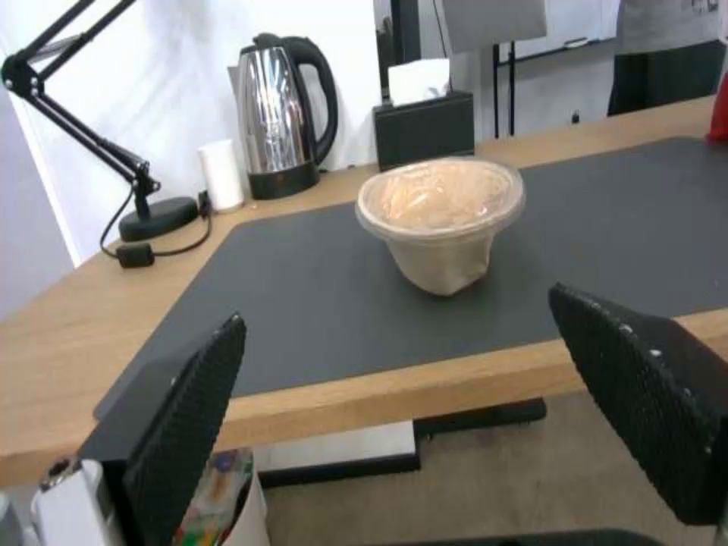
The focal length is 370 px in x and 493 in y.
Q: How far is the point at (592, 106) from where the picture was taken in inches?
A: 100.6
Q: Where along the depth axis is the point at (345, 409), counting from the camera in inches?
A: 10.1
Q: For this image, determine the depth of the point at (569, 420). Report lengths in inches.
A: 51.9
Q: i need the depth for the point at (258, 287)
Report lengths in inches.
A: 16.8
Q: How far is the point at (496, 506) from where the picture was taken in inches?
A: 43.8
Q: Find the depth of the point at (484, 510). Report lengths in inches.
A: 43.6
